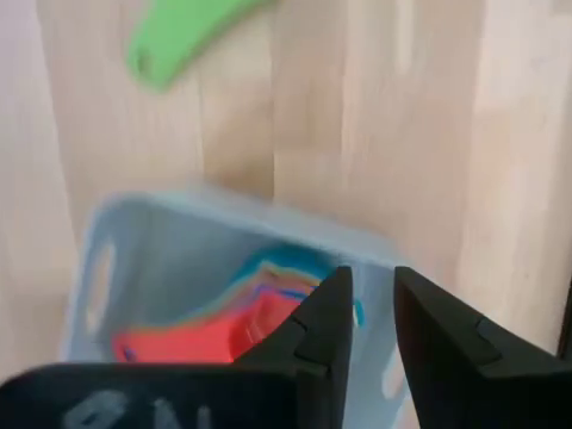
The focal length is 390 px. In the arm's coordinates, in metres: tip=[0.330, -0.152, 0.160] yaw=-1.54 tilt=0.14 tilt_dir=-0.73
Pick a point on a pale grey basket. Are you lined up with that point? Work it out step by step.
Pale grey basket: pixel (184, 236)
Going straight down, the gripper lands at: (331, 178)
Gap right in the image ≈ -0.105 m
Gap up in the image ≈ -0.040 m
Image right, in the arm's axes = (cos(yaw), sin(yaw)) = (cos(-1.54), sin(-1.54)) = (0.031, -1.000)
Image up, in the arm's axes = (-sin(yaw), cos(yaw)) = (1.000, 0.031)
Move = gap right × image right + gap up × image up = -0.105 × (0.031, -1.000) + (-0.040) × (1.000, 0.031) = (-0.043, 0.104) m
New position = tip + move = (0.330, -0.152) + (-0.043, 0.104) = (0.287, -0.048) m
Distance to move = √((-0.043)² + 0.104²) = 0.113 m
Lined up (within 0.02 m)? 0.113 ≥ 0.02, so no
